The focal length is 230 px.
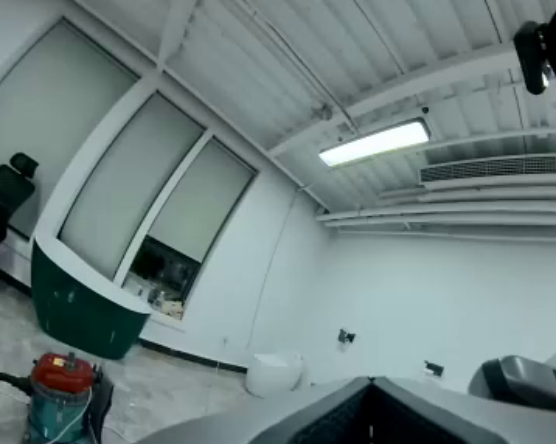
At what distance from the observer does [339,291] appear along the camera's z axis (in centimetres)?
298.1

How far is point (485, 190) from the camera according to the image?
1534 mm

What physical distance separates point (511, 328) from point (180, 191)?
3.748 m

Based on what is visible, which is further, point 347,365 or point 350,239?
point 350,239

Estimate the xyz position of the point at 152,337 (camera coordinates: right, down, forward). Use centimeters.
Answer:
(-150.0, 122.1, 254.7)

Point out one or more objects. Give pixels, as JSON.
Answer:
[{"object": "vacuum", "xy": [64, 404]}]

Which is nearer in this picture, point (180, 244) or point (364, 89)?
point (364, 89)

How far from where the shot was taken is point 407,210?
225.6 cm

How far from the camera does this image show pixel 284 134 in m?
2.939

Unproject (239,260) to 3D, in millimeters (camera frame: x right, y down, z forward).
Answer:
(-495, 476, 3123)

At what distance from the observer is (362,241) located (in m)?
3.185

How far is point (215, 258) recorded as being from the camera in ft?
9.809

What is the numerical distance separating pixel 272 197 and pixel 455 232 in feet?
7.905

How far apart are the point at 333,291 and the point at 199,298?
1.708 meters

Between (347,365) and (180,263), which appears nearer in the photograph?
(347,365)

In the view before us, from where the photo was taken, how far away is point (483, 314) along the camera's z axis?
1405 millimetres

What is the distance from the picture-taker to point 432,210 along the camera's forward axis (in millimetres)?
1985

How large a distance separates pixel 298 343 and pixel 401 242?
6.400 feet
